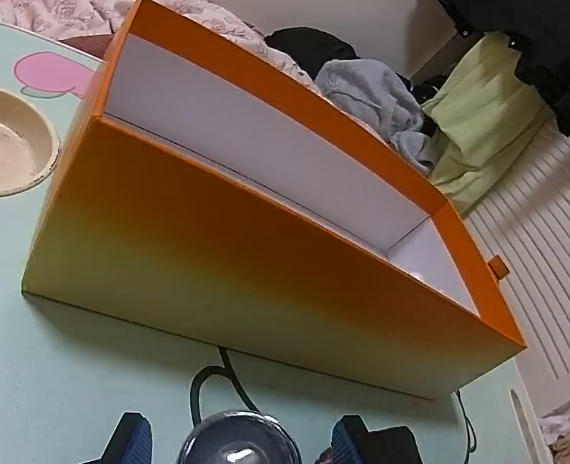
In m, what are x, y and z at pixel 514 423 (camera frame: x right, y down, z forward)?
(0.214, 0.160, 0.332)

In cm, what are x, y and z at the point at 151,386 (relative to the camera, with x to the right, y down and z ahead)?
(-4.2, 4.9, 13.0)

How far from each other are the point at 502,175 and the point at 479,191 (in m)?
0.08

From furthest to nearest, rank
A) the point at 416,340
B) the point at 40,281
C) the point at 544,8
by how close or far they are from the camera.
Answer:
1. the point at 544,8
2. the point at 416,340
3. the point at 40,281

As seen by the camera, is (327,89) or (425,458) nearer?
(425,458)

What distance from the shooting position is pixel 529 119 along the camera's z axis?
0.95m

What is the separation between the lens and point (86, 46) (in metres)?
0.30

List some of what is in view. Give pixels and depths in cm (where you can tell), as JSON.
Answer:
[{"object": "box", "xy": [242, 236], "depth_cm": 12.3}, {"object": "thin black cable", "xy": [212, 369]}]

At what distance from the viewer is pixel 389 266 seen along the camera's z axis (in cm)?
14.3

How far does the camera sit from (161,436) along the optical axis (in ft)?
0.39

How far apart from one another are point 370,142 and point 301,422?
165mm

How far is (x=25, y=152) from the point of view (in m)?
0.17

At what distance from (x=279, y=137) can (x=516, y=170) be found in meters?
0.94

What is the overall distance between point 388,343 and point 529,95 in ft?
3.31

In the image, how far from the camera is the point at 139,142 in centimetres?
9.6

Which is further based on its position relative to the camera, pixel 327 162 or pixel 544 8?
pixel 544 8

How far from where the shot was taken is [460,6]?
1.09 m

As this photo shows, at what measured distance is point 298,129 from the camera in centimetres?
24.6
